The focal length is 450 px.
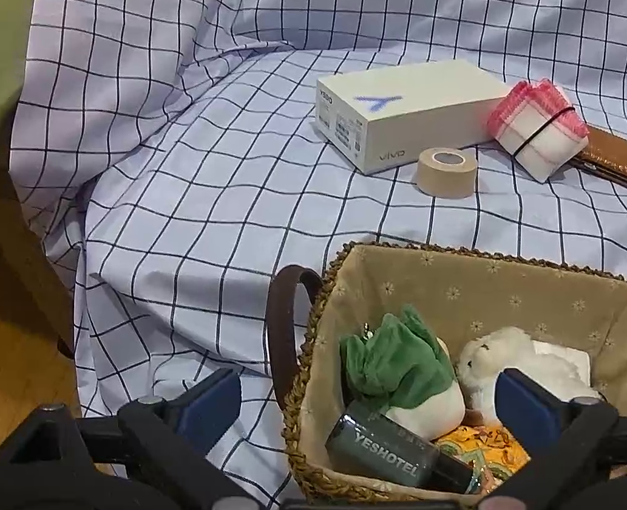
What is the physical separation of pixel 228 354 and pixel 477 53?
0.510m

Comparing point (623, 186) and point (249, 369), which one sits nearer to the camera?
point (249, 369)

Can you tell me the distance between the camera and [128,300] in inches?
13.69

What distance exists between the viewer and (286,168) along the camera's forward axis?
38.6 centimetres

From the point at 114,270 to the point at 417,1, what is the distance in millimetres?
503

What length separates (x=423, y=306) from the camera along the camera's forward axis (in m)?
0.311

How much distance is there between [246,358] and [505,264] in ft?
0.638

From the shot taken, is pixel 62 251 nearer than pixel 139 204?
No

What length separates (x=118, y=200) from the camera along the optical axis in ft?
1.268

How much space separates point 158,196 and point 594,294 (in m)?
0.357

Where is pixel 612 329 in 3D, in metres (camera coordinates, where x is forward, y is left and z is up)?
(0.283, -0.222, -0.055)

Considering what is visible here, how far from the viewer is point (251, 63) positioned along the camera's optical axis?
539 mm

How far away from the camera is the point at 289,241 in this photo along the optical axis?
0.329 m

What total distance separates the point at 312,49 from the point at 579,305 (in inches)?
19.42

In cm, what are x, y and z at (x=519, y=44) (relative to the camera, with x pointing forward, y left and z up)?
(52.2, -27.1, 29.1)

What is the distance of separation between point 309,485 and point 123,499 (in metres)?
0.126

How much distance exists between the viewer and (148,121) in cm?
43.1

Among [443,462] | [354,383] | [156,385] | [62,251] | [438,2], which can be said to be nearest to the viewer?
[443,462]

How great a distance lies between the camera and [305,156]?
399 mm

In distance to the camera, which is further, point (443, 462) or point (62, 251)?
point (62, 251)

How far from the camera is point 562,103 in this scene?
34.8 centimetres

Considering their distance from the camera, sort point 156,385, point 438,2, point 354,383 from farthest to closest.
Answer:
point 438,2 → point 156,385 → point 354,383

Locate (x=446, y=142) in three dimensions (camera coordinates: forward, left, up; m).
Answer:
(0.393, -0.120, 0.104)
